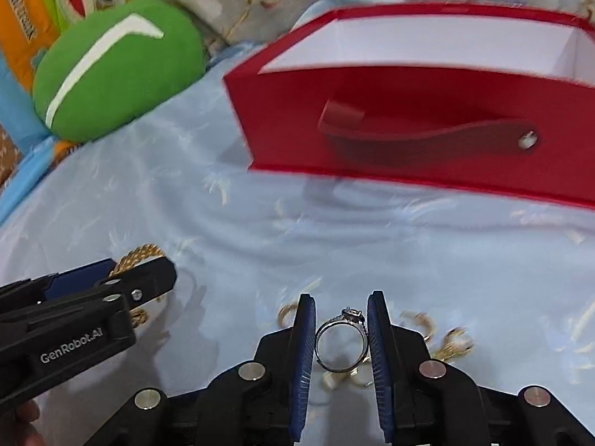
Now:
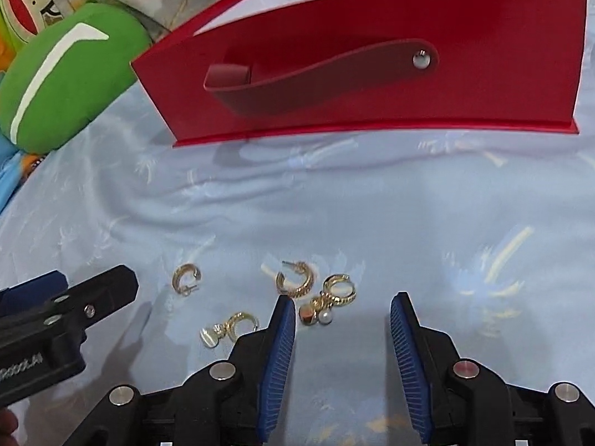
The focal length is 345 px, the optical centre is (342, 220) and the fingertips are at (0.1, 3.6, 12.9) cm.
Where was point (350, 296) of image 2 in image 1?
[468, 349]
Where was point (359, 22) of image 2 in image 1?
[478, 96]
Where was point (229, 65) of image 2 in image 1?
[345, 108]
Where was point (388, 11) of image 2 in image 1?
[509, 94]
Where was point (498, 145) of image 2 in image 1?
[575, 222]
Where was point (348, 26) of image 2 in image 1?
[467, 97]
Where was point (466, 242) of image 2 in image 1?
[554, 306]
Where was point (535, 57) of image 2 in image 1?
out of view
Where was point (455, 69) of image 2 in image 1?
[549, 151]
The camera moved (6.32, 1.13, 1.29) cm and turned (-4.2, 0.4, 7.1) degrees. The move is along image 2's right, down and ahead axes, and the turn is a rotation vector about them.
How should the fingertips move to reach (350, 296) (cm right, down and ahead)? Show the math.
Same point in image 1: (468, 349)
Lens distortion: too large to triangulate
Estimated depth ~ 14.5 cm
Right of the camera = (x - centre x) * depth / focal length = (350 - 342) * 14.5 / 345 = 0.3 cm
Down from the camera = (y - centre y) * depth / focal length = (296 - 220) * 14.5 / 345 = 3.2 cm
From the fingertips = (right, down, depth) - fingertips = (0.3, 3.2, 14.5) - (0.1, 3.6, 12.9) = (0.2, -0.4, 1.6) cm
Between the fingers? no
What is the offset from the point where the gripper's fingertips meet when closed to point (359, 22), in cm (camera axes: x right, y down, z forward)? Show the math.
Same point in image 1: (478, 96)
Lens distortion: too large to triangulate
Estimated depth ~ 16.6 cm
Right of the camera ~ 0.9 cm
Down from the camera ~ -10.8 cm
From the fingertips = (right, down, depth) - fingertips = (0.9, -10.8, 16.6) - (0.1, 3.6, 12.9) = (0.8, -14.4, 3.7) cm
Between the fingers? no
